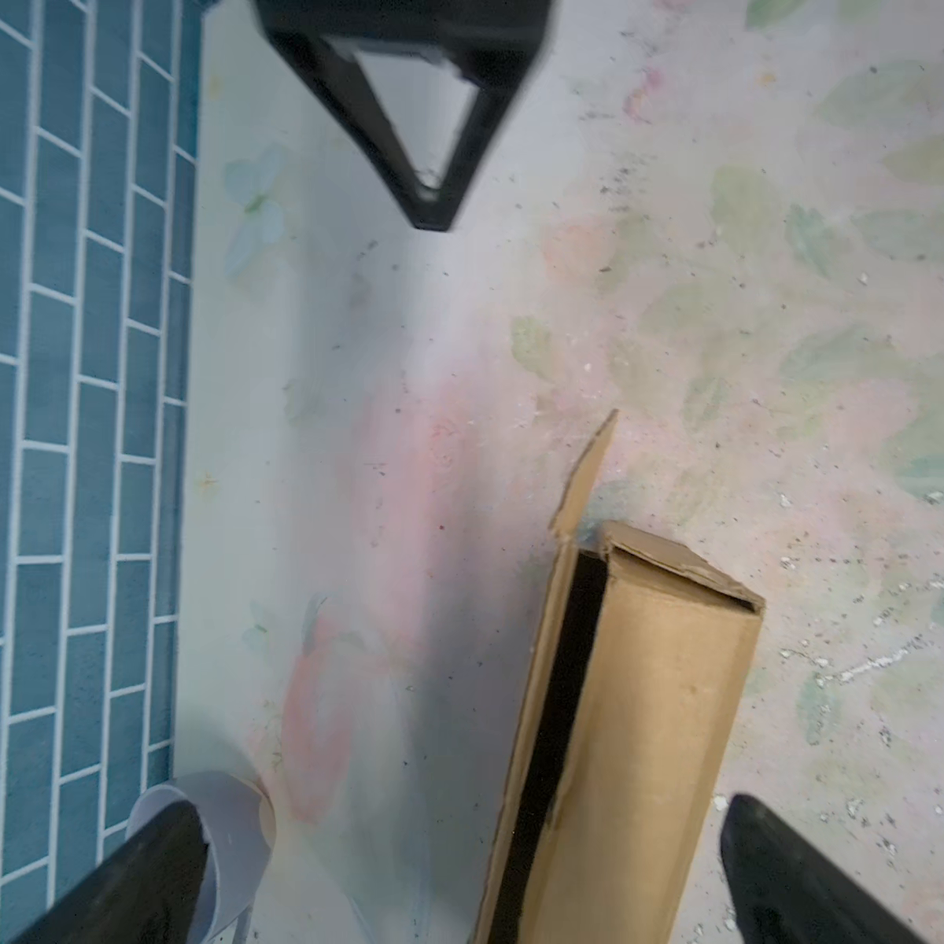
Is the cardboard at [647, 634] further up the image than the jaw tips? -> yes
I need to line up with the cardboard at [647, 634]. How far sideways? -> right by 5.8 cm
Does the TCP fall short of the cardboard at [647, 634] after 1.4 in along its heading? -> yes
